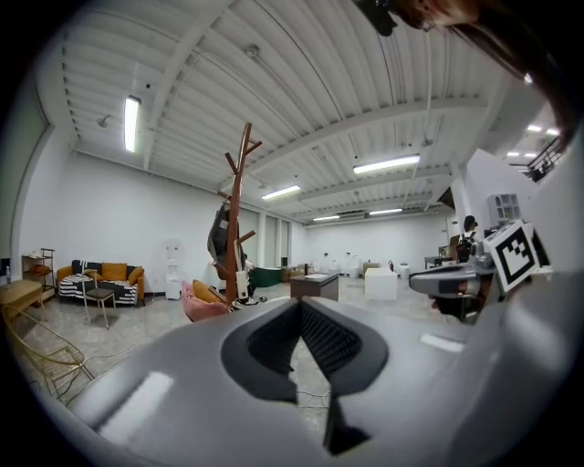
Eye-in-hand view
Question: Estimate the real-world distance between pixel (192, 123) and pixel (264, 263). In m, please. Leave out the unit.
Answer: 4.17

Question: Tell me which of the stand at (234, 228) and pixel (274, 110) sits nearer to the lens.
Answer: stand at (234, 228)

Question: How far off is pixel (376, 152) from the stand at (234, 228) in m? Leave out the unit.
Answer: 2.79

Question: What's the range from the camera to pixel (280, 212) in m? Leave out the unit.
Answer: 5.29

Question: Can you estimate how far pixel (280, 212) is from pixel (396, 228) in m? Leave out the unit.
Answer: 4.47

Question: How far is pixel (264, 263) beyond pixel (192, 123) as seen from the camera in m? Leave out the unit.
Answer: 3.19

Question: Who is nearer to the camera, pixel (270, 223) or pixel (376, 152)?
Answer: pixel (376, 152)

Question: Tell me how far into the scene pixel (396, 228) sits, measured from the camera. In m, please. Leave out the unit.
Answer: 4.44

